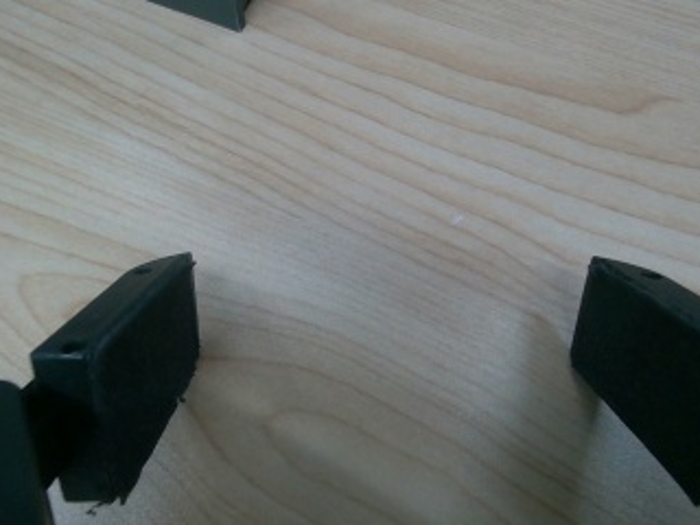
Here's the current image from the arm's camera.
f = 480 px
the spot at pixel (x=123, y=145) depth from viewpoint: 13 centimeters
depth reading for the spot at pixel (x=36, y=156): 13 centimeters
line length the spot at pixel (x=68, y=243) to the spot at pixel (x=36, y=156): 3 centimeters
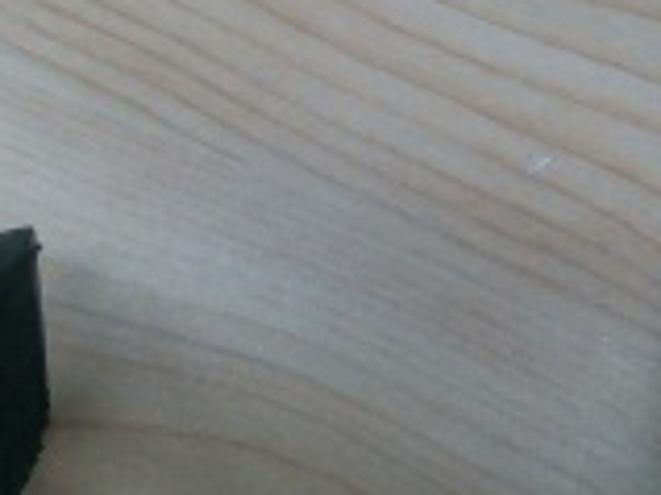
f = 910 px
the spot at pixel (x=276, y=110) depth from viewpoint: 12 centimeters
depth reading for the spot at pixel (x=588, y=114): 12 centimeters
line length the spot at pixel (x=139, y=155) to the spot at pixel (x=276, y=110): 2 centimeters
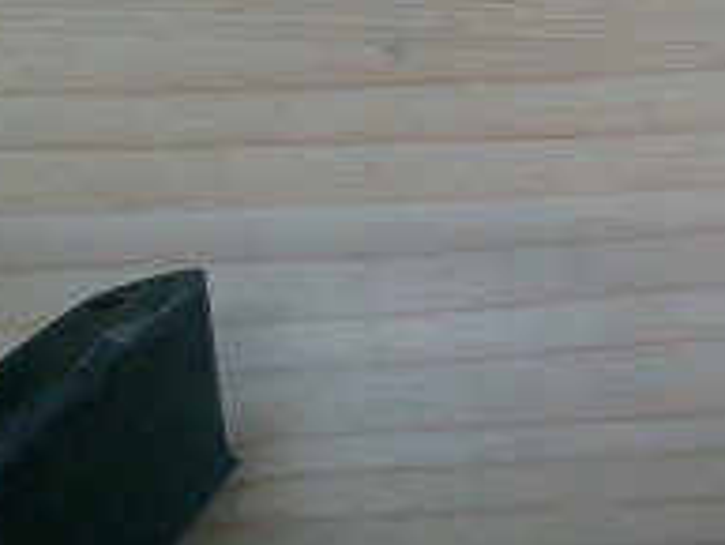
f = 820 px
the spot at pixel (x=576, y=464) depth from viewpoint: 10 centimeters
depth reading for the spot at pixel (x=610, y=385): 10 centimeters
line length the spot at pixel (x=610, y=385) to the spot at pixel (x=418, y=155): 5 centimeters
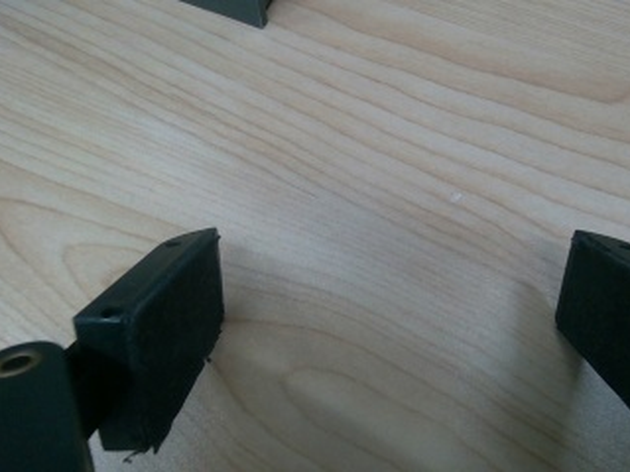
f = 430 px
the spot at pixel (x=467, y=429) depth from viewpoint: 9 centimeters
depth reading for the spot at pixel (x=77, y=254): 12 centimeters
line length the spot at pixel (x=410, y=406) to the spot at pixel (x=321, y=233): 5 centimeters
